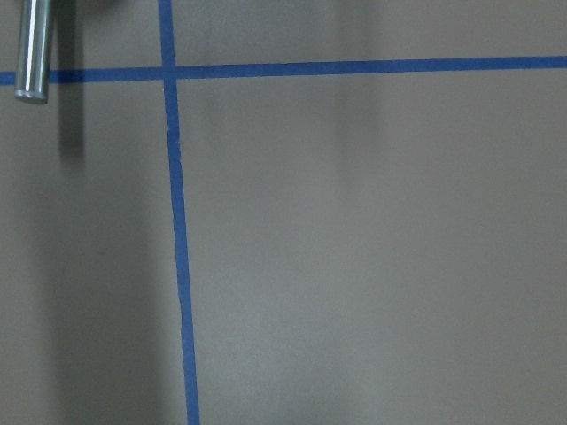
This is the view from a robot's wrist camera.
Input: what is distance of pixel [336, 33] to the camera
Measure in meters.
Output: 0.326
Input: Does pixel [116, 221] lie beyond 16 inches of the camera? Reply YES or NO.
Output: NO
